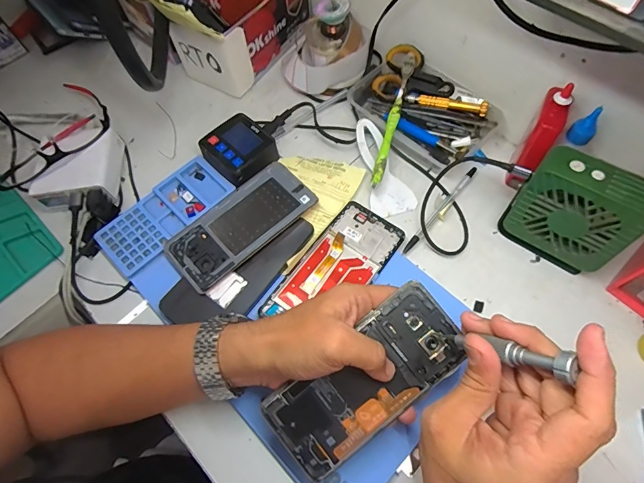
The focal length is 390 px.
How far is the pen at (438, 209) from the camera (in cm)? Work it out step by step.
Opposite edges: (476, 167), (405, 253)
Physical span across the view ≈ 12.6 cm
Apparent span = √((476 - 405)² + (253 - 167)²) = 112 px
Distance = focal length · physical span / apparent span = 390 · 12.6 / 112 = 43.9 cm
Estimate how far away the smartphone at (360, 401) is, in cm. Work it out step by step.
Opposite edges: (285, 448), (447, 314)
Physical span across the view ≈ 16.5 cm
Apparent span = √((447 - 285)² + (448 - 314)²) = 210 px
Distance = focal length · physical span / apparent span = 390 · 16.5 / 210 = 30.6 cm
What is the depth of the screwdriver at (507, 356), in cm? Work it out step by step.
Opposite edges: (444, 335), (576, 378)
Physical span across the view ≈ 9.2 cm
Apparent span = √((576 - 444)² + (378 - 335)²) = 139 px
Distance = focal length · physical span / apparent span = 390 · 9.2 / 139 = 25.8 cm
